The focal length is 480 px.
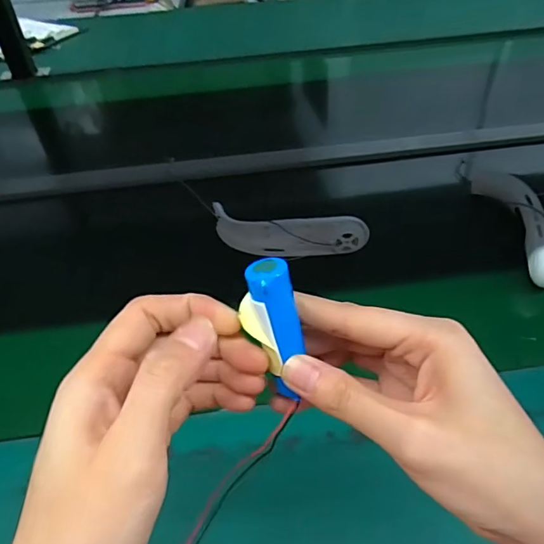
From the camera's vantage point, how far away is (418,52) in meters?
1.626

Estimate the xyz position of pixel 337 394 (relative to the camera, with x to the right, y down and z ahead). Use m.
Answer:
(0.028, 0.052, 0.204)

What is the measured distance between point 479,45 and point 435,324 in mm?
1655

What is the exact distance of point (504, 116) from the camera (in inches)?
65.63

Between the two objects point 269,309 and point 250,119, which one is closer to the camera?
point 269,309

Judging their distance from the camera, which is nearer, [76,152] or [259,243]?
[259,243]

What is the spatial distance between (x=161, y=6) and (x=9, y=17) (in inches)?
21.54

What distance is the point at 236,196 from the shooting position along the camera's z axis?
0.915 metres

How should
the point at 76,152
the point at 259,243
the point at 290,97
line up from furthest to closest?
the point at 290,97
the point at 76,152
the point at 259,243

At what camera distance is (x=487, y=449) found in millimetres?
176

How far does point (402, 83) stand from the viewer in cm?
170.7

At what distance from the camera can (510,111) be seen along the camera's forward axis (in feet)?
5.418

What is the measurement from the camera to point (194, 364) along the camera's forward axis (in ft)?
0.593

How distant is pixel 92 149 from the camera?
79.51 inches

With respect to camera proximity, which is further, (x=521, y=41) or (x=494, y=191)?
(x=521, y=41)

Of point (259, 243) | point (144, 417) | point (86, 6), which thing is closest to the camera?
point (144, 417)

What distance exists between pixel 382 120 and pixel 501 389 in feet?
5.825

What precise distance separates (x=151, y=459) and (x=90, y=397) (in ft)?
0.119

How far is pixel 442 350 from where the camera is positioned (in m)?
0.197

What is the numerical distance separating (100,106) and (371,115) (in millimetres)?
1084

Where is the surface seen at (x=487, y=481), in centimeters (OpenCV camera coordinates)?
(7.8, 7.5, 17.4)

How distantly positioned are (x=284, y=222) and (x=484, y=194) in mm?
283

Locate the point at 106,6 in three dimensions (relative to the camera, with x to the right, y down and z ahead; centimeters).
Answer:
(-47.9, -77.2, 140.1)
